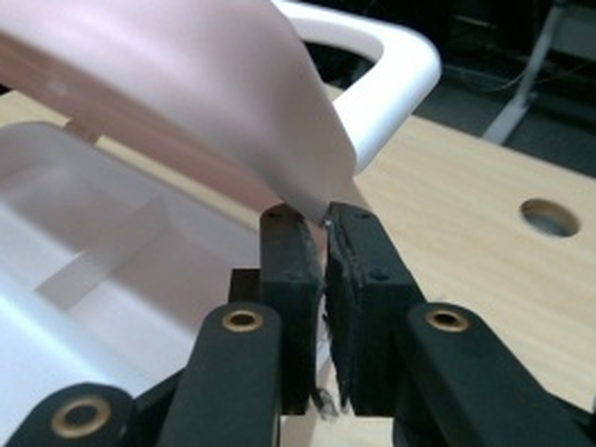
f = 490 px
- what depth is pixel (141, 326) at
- Somewhere near 20.6 cm.
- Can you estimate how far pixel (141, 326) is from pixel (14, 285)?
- Best guess: 6.0 cm.
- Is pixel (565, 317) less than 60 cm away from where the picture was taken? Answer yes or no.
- Yes.
